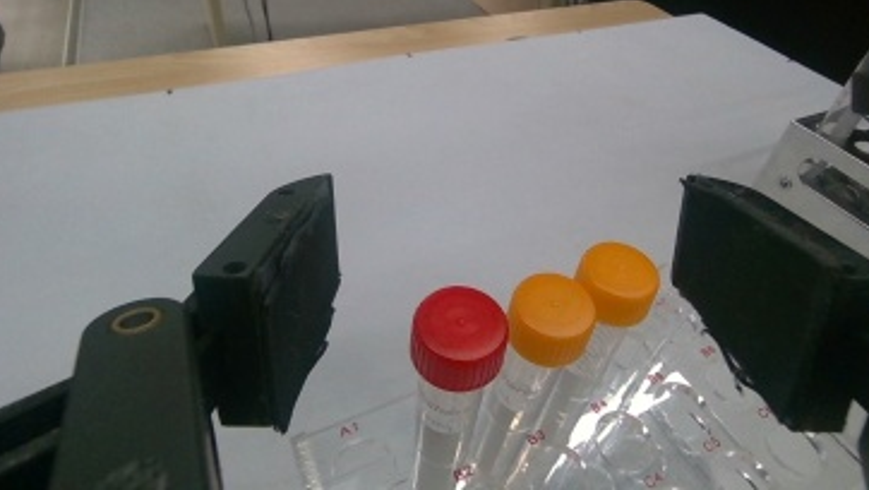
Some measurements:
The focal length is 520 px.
measured depth of the red cap seen at x=459, y=325 ... 112 millimeters
Euclidean the red cap seen at x=459, y=325–the orange-capped tube seen at x=550, y=315 ... 25 millimeters
the orange-capped tube seen at x=550, y=315 z-depth ... 123 millimeters
grip width for the red cap seen at x=459, y=325 ... 20 millimeters
